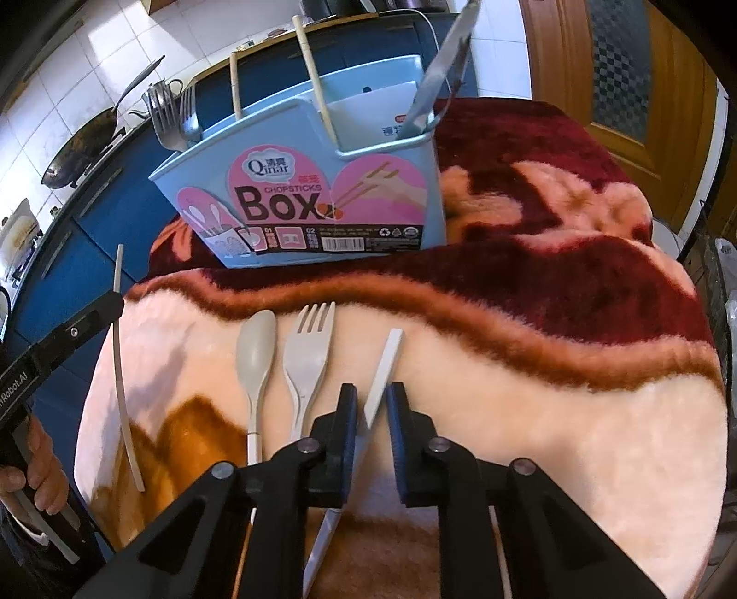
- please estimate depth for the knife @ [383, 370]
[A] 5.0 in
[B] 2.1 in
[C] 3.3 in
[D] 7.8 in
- [A] 5.0 in
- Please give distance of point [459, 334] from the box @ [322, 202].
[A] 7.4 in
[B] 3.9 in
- [B] 3.9 in
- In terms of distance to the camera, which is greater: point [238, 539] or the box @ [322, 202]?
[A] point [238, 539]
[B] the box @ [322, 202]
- [B] the box @ [322, 202]
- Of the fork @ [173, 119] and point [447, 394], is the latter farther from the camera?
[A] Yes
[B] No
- [B] No
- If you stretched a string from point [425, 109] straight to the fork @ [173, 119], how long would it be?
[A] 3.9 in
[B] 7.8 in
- [B] 7.8 in
